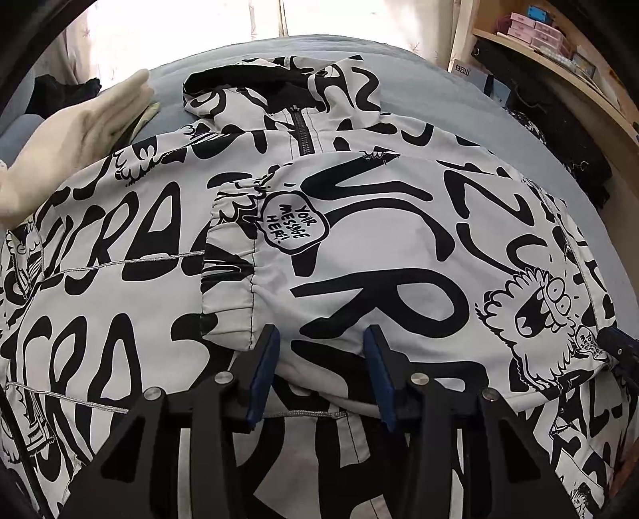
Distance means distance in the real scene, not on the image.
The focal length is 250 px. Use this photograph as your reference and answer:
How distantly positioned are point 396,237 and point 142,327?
0.165 m

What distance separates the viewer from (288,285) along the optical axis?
0.420 feet

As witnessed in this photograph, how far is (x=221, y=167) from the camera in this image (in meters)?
0.195

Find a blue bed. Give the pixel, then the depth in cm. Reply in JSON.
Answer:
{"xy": [419, 90], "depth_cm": 35.4}

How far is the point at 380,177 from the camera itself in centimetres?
17.7

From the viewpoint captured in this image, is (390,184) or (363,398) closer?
(363,398)

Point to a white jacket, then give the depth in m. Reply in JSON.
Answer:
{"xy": [359, 248], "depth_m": 0.139}

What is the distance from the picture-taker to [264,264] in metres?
0.136

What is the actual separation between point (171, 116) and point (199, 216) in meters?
0.258

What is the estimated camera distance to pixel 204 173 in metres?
0.192

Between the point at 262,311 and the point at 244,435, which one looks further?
the point at 262,311

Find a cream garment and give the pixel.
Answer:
(72,139)

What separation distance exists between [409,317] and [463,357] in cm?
3.8

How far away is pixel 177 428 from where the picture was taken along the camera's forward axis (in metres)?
0.066

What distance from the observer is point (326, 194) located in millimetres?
166

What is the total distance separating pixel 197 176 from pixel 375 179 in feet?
0.503

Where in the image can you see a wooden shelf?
(580, 78)

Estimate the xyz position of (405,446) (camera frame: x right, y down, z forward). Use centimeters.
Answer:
(4.1, 8.3, 8.8)

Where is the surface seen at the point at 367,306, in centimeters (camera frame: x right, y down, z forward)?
(2.4, 1.8, 11.9)

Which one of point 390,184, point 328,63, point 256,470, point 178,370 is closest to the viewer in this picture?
point 256,470

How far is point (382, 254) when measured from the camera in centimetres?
13.7
